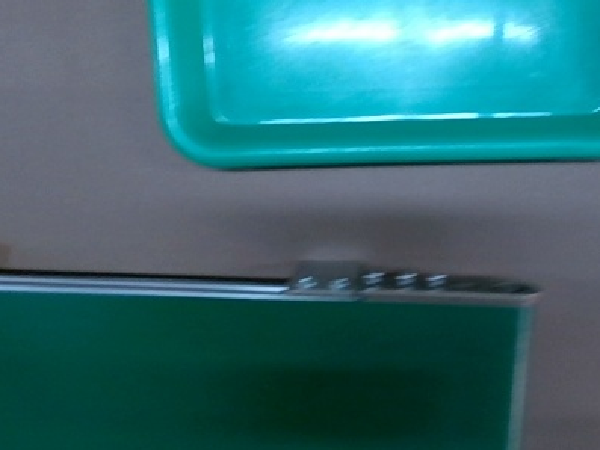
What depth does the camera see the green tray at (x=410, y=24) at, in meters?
0.301

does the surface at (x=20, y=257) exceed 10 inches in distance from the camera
yes

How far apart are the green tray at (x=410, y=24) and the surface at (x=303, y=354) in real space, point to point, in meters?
0.174

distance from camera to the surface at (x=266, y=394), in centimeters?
27.2

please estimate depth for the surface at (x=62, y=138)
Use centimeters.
34.3

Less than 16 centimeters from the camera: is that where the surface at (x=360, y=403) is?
no

